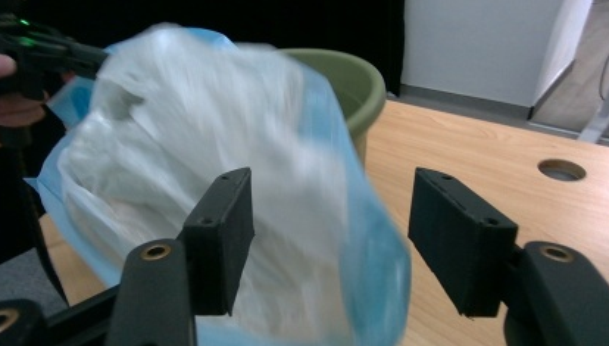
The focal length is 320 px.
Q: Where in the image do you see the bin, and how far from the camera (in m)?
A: (346, 78), 0.275 metres
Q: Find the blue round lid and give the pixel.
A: blue round lid not found
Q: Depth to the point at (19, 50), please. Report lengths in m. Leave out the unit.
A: 0.257
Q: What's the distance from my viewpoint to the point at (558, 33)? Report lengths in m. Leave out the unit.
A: 1.494
